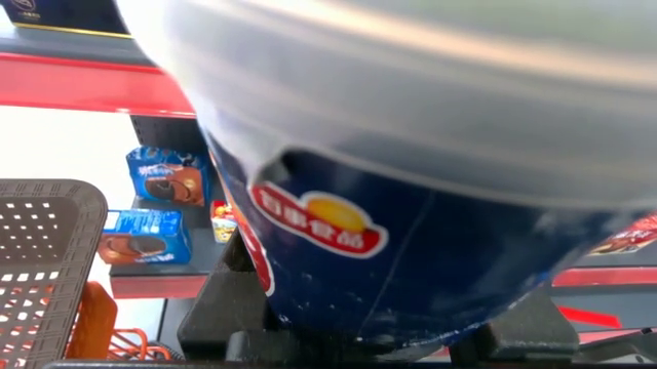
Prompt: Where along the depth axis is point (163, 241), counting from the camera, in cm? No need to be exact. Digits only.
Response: 54

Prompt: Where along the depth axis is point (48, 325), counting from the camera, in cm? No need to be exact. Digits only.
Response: 19

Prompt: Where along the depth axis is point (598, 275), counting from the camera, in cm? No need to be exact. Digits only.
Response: 76

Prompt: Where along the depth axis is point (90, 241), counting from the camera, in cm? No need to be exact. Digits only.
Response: 22

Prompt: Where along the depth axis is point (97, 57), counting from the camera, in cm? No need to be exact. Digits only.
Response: 27

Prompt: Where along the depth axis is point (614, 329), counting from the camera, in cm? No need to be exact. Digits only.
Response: 104

